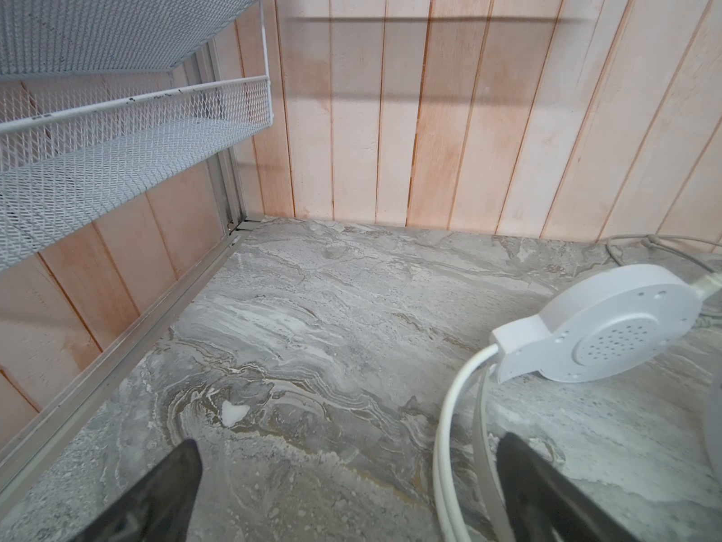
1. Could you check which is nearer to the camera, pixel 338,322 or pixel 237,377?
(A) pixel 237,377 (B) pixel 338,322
(A)
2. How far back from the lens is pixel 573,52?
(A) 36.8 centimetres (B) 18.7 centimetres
(A)
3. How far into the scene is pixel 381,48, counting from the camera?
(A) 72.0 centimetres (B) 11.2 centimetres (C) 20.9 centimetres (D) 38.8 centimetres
(D)
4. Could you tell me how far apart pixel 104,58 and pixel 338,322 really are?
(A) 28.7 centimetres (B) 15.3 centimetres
(A)
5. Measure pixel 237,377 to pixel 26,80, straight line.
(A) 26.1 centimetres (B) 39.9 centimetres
(A)
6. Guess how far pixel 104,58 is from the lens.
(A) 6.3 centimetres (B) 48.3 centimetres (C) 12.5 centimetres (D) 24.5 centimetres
(D)
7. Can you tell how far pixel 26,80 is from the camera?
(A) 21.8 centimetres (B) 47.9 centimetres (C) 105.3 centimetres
(A)
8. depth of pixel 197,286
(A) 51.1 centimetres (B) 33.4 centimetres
(B)
